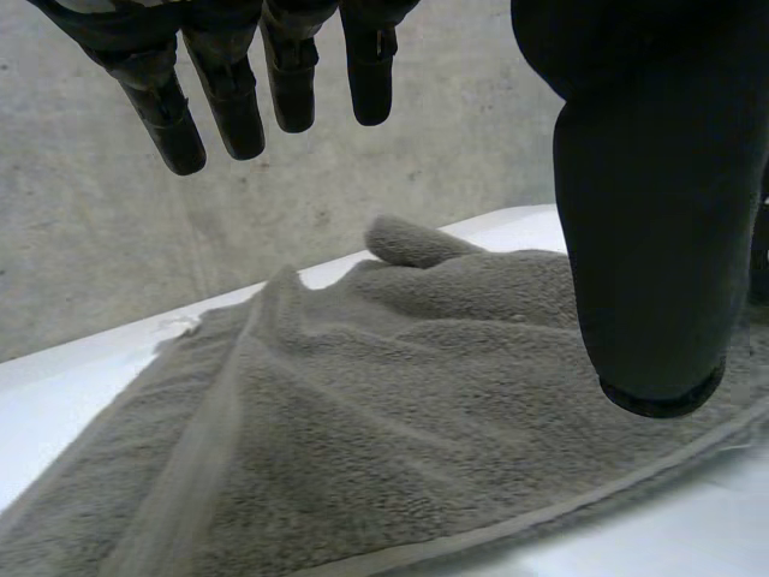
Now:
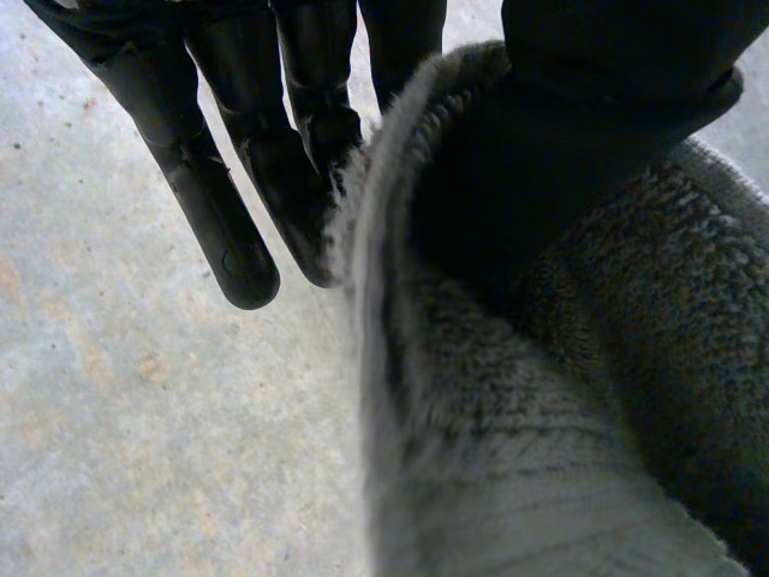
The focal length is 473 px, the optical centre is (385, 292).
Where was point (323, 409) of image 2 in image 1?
[88, 128]
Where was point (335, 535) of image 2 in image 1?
[72, 267]
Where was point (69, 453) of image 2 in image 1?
out of view
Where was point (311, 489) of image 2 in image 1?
[51, 210]
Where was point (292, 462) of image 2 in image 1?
[31, 172]
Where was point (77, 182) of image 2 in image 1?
out of view
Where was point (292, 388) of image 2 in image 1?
[49, 89]
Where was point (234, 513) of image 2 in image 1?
out of view
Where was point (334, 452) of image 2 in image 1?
[91, 180]
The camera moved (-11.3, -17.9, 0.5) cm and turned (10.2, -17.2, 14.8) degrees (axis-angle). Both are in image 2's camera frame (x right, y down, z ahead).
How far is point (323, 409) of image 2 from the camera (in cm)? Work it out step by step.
Same point in image 1: (88, 128)
Lens distortion: small
With the camera's turn undone = (88, 128) rotated by (-10.2, 17.2, -14.8) degrees = (247, 283)
Disparity in y = 283 - 409 = -126 px
Pixels from centre = 283 - 292 = -9 px
Depth = (focal length · move down - pixels from centre · move ahead) / disparity = (473 · (-17.9) - (-9) · 0.5) / (-126) = (-8466.7 - (-4.5)) / (-126) = -8462.2 / (-126) = 67.2 cm
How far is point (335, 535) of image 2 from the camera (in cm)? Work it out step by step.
Same point in image 1: (72, 267)
Lens distortion: small
With the camera's turn undone = (72, 267) rotated by (-10.2, 17.2, -14.8) degrees = (256, 404)
Disparity in y = 404 - 535 = -131 px
Pixels from centre = 404 - 292 = 112 px
Depth = (focal length · move down - pixels from centre · move ahead) / disparity = (473 · (-17.9) - 112 · 0.5) / (-131) = (-8466.7 - 56) / (-131) = -8522.7 / (-131) = 65.1 cm
